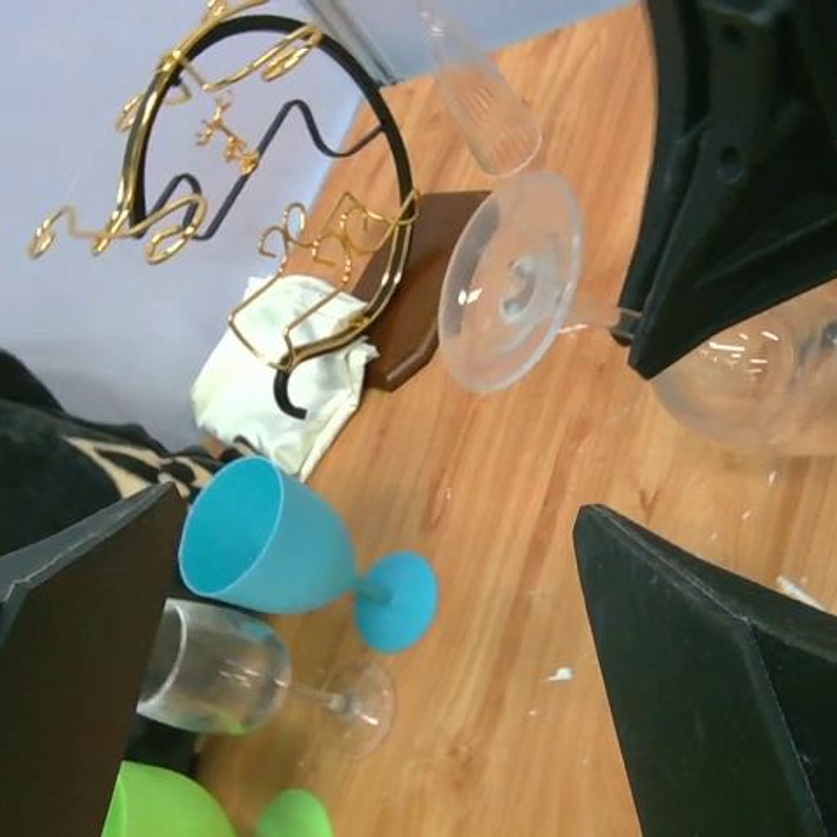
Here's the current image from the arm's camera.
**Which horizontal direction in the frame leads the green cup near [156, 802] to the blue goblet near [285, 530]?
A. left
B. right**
B

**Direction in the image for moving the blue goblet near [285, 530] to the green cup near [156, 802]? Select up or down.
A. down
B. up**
A

